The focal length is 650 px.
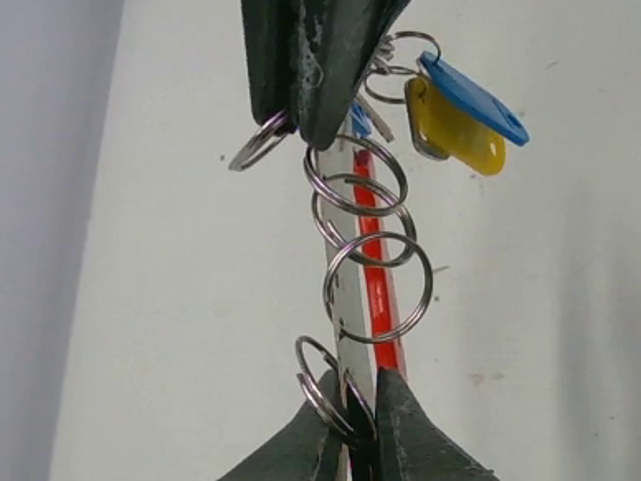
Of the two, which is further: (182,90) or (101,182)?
(101,182)

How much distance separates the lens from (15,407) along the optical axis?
0.670 m

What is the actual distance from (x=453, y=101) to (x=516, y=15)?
8.95 inches

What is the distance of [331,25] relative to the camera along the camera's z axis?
11.2cm

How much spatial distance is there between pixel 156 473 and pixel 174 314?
0.133 meters

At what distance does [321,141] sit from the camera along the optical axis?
12.9 cm

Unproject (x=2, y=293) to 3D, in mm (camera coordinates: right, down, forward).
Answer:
(-322, 55, 676)

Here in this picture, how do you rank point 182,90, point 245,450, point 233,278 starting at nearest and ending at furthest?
point 245,450, point 233,278, point 182,90

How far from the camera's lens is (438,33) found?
41.5cm

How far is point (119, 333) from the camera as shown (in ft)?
2.039

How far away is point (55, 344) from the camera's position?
2.305 ft

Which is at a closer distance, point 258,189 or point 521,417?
point 521,417

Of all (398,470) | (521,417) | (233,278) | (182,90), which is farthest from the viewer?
(182,90)

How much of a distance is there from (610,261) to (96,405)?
50.1 cm

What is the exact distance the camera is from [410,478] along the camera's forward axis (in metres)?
0.081

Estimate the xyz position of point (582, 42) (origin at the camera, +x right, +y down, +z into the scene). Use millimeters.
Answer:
(137, -104, 340)

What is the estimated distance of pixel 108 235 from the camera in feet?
2.232

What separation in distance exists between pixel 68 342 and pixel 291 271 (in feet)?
1.154

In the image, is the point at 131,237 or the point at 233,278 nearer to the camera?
the point at 233,278

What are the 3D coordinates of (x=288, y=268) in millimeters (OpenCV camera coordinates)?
(-23, 21, 468)

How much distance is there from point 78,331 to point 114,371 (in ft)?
0.312

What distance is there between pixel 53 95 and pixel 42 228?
0.481ft

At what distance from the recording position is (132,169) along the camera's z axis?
672 mm
